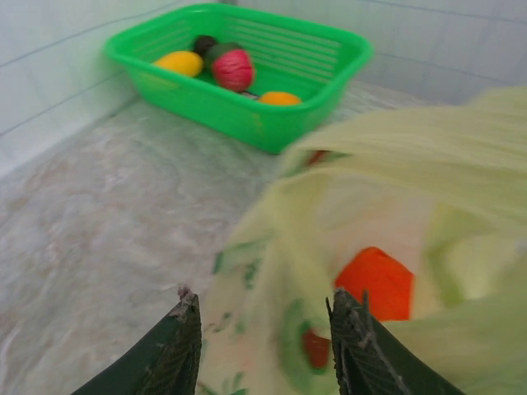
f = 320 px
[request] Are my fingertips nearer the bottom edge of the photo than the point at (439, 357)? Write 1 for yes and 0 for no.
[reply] 0
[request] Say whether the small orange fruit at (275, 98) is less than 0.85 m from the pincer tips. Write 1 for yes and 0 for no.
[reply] 1
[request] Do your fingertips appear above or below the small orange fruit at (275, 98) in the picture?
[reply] below
